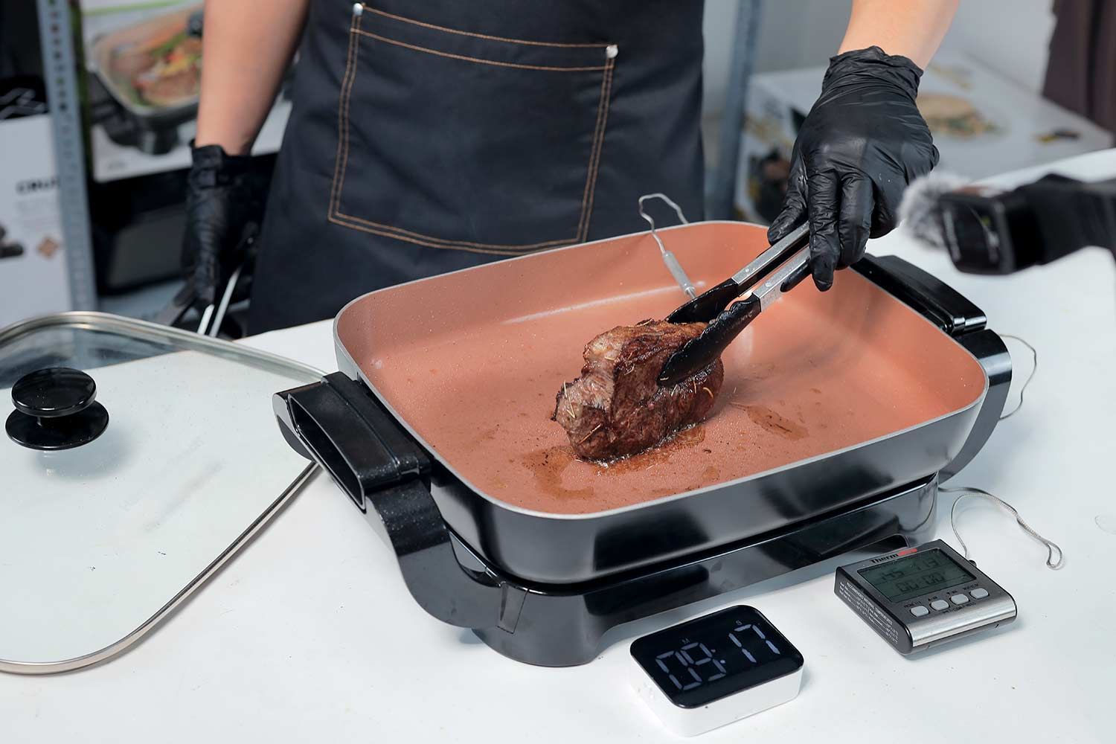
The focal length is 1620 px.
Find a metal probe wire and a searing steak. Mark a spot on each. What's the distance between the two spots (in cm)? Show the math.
Metal probe wire: pixel (1013, 513), depth ≈ 106.8 cm
Searing steak: pixel (634, 391), depth ≈ 103.0 cm
Gap in the image plane ≈ 26.4 cm
Depth gap = 106.8 - 103.0 = 3.8 cm
Total distance = √(gap in the image plane² + depth gap²) = √(26.4² + 3.8²) = 26.7 cm
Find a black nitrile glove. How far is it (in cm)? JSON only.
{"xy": [855, 158], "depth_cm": 106.8}
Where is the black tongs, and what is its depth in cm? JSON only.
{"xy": [742, 312], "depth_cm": 103.7}
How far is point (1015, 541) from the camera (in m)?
1.047
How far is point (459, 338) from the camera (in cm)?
110.1
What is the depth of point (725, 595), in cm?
100.2
